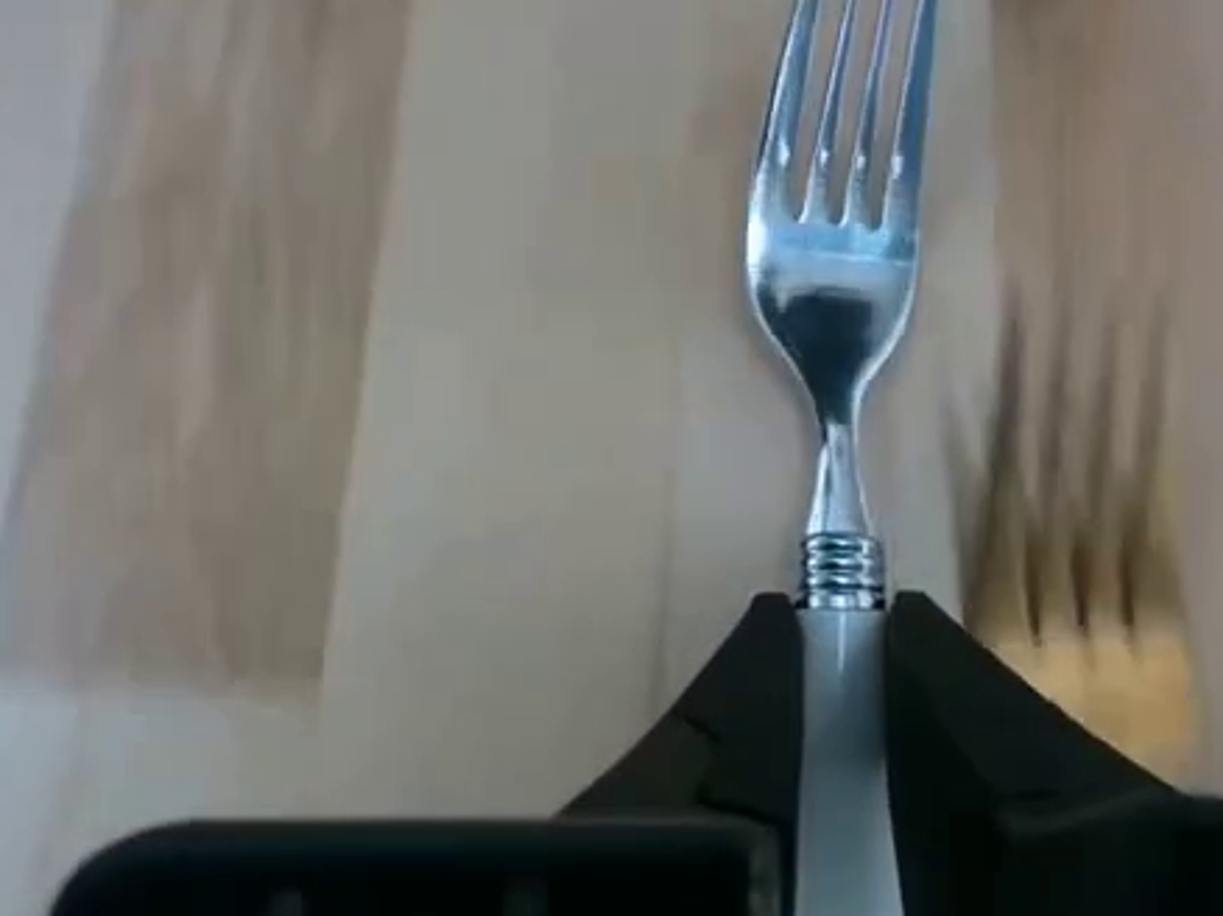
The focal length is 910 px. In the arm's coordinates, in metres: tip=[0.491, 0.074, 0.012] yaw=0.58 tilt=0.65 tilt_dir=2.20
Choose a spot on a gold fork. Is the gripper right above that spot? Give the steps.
Gold fork: pixel (1090, 579)
Spot straight below the gripper: (824, 642)
Offset right in the image ≈ 0.035 m
Offset up in the image ≈ 0.008 m
Image right, in the arm's axes = (cos(yaw), sin(yaw)) = (cos(0.58), sin(0.58)) = (0.836, 0.548)
Image up, in the arm's axes = (-sin(yaw), cos(yaw)) = (-0.548, 0.836)
Move = offset right · image right + offset up · image up = 0.035 · (0.836, 0.548) + 0.008 · (-0.548, 0.836) = (0.025, 0.026) m
Goal = tip + move = (0.491, 0.074) + (0.025, 0.026) = (0.516, 0.100) m
Length of the move = √(0.025² + 0.026²) = 0.036 m
Lined up (within 0.02 m)? 0.036 ≥ 0.02, so no
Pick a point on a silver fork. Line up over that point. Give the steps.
Silver fork: pixel (839, 286)
Spot straight below the gripper: (824, 642)
Offset right in the image ≈ 0.003 m
Offset up in the image ≈ 0.049 m
Image right, in the arm's axes = (cos(yaw), sin(yaw)) = (cos(0.58), sin(0.58)) = (0.836, 0.548)
Image up, in the arm's axes = (-sin(yaw), cos(yaw)) = (-0.548, 0.836)
Move = offset right · image right + offset up · image up = 0.003 · (0.836, 0.548) + 0.049 · (-0.548, 0.836) = (-0.024, 0.043) m
Goal = tip + move = (0.491, 0.074) + (-0.024, 0.043) = (0.467, 0.117) m
Length of the move = √((-0.024)² + 0.043²) = 0.049 m
Lined up before moving (within 0.02 m)? 0.049 ≥ 0.02, so no
